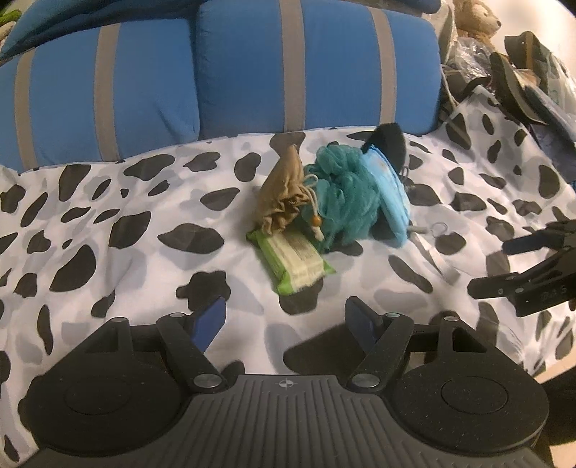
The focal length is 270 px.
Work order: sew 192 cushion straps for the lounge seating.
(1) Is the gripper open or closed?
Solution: The gripper is open, with its two black fingers apart.
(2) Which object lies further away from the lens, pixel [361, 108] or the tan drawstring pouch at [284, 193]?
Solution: Pixel [361, 108].
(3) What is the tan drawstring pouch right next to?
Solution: The tan pouch is next to the teal mesh pouf, with a green pack just in front of it.
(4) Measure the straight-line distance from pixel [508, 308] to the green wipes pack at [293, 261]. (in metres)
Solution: 0.292 meters.
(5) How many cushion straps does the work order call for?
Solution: The work order calls for 192 cushion straps.
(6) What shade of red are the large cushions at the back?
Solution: The large cushions at the back are blue, not red.
